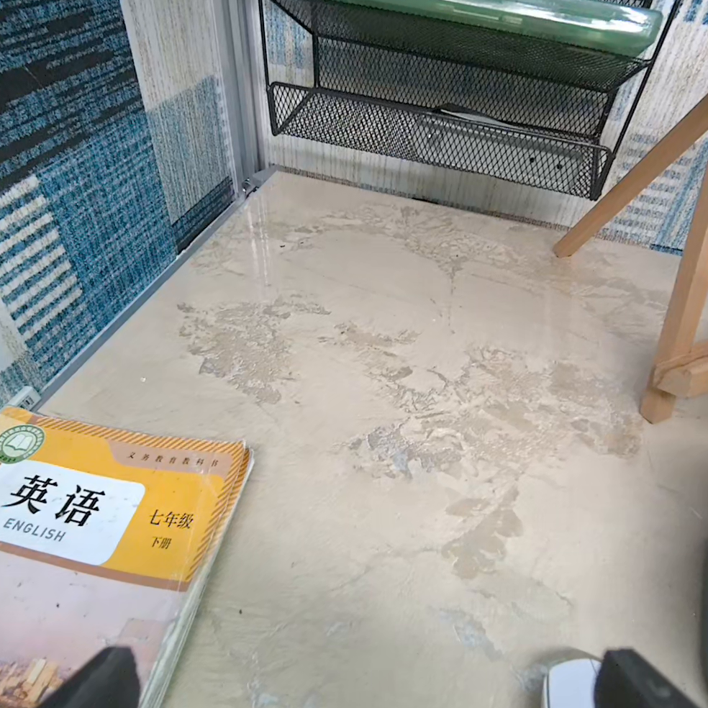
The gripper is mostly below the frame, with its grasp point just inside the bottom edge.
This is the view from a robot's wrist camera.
Determine whether the wooden easel at [694, 368] is positioned to the right of the gripper in the frame.
=> yes
how far is the wooden easel at [694, 368] in front of gripper along the direction its pointing
Answer in millimeters.
=> 228 millimetres
